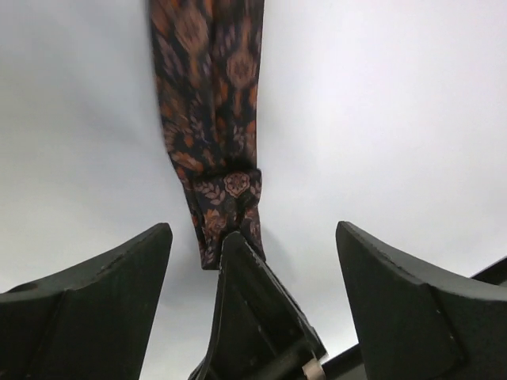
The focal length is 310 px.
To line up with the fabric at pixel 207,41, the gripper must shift left.
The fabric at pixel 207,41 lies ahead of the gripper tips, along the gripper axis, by 8.2 centimeters.
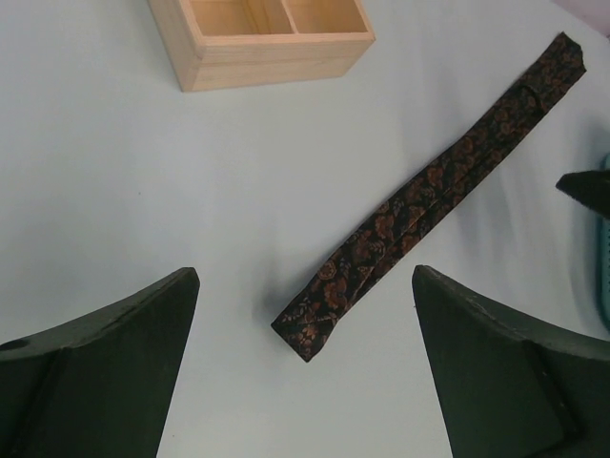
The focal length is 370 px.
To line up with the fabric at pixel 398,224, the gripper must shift right.
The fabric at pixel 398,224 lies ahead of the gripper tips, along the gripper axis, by 12.3 centimeters.
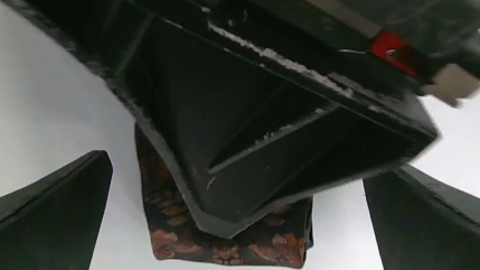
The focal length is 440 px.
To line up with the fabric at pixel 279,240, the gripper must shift right.
